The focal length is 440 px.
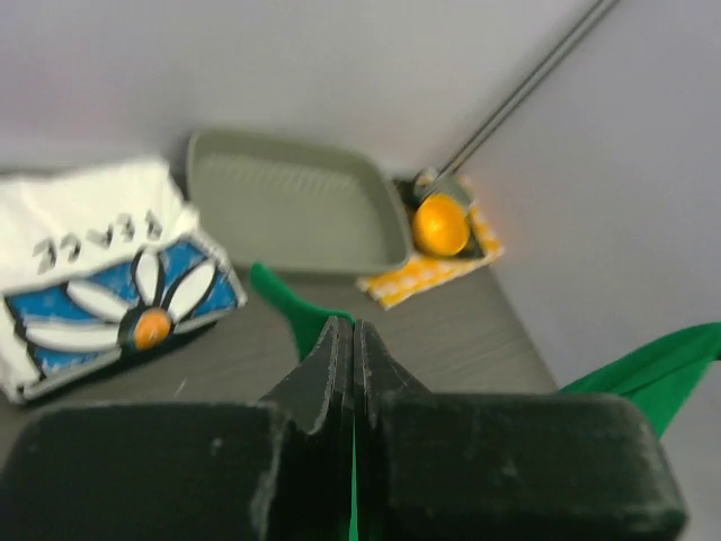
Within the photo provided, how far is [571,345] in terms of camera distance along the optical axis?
0.880 metres

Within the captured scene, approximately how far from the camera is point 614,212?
2.605 ft

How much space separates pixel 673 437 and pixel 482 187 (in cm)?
60.6

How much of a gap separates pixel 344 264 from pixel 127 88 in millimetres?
391

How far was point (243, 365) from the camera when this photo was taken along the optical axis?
56.4cm

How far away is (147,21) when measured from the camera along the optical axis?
49.9 centimetres

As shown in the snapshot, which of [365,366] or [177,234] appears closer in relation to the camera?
[365,366]

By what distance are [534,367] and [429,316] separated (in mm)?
252

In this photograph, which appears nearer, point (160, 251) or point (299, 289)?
point (160, 251)

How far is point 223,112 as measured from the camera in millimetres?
660

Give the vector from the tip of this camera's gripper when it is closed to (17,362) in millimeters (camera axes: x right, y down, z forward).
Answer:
(-289, 58, 222)

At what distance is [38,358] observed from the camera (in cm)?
38.0

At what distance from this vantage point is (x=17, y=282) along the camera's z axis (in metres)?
0.405

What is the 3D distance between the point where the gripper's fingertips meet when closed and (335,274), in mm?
532

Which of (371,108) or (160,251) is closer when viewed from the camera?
(160,251)

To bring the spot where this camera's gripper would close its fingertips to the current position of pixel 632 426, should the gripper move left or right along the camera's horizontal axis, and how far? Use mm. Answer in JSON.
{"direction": "right", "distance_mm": 24}

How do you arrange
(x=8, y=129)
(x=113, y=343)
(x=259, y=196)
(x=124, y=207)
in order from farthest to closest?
(x=259, y=196) > (x=8, y=129) > (x=124, y=207) > (x=113, y=343)

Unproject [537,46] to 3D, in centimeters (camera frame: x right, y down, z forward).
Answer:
(32.5, -41.7, 80.7)

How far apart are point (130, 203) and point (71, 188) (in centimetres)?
5.9

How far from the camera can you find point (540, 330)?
36.59 inches

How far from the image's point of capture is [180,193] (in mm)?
662

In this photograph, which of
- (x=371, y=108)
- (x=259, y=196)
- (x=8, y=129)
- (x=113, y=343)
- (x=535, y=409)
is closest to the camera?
(x=535, y=409)

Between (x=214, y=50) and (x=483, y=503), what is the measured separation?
0.644 metres

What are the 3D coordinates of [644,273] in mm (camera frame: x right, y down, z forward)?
(495, 1, 765)

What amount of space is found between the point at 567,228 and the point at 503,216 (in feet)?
0.489

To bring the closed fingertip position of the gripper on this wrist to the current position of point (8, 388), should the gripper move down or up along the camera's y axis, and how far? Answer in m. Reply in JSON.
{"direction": "down", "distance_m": 0.082}

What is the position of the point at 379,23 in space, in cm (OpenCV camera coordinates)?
(2.5, -35.7, 62.7)
